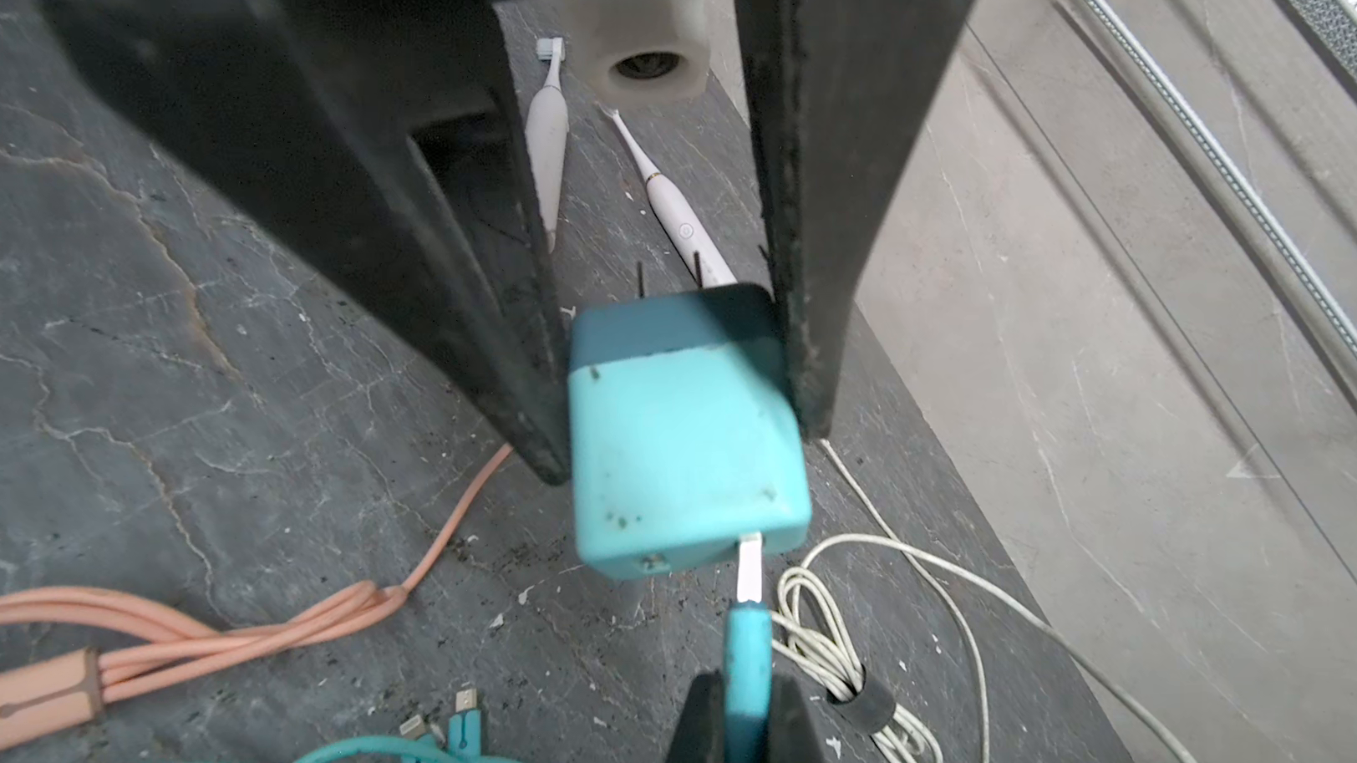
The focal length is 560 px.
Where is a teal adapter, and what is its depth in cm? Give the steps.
Pixel: (687, 434)
Endpoints: (572, 448), (793, 414)
Size in pixels = √((793 − 572)² + (448 − 414)²) = 224 px
Actual size ≈ 3.7 cm
Depth = focal length × actual size / size in pixels = 560 × 3.7 / 224 = 9.2 cm
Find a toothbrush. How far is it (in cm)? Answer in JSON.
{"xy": [675, 218], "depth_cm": 39.9}
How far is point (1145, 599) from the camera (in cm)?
53.7
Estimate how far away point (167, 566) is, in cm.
15.3
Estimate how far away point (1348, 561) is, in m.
0.457
